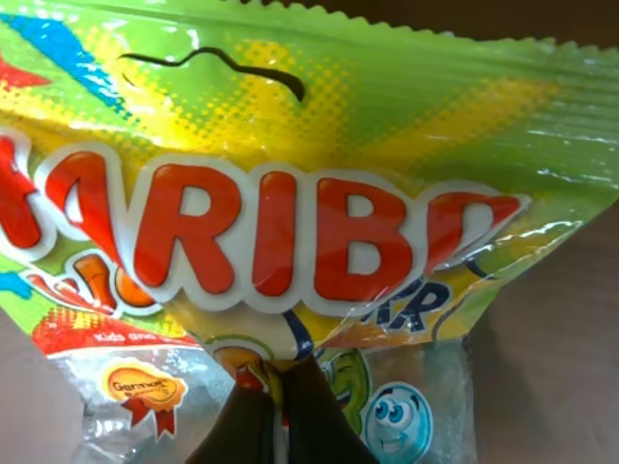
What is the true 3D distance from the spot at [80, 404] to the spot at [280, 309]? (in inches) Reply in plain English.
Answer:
Straight-line distance, the spot at [80, 404] to the spot at [280, 309]: 4.6 inches.
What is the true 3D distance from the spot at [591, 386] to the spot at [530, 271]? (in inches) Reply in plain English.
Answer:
Straight-line distance, the spot at [591, 386] to the spot at [530, 271]: 1.8 inches.
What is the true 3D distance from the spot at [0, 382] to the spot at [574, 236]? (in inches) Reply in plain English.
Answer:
Straight-line distance, the spot at [0, 382] to the spot at [574, 236]: 8.0 inches.
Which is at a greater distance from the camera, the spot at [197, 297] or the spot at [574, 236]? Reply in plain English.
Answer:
Between the spot at [574, 236] and the spot at [197, 297], the one that lies farther from the camera is the spot at [574, 236].
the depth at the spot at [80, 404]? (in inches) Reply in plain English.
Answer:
The spot at [80, 404] appears at a camera distance of 5.9 inches.
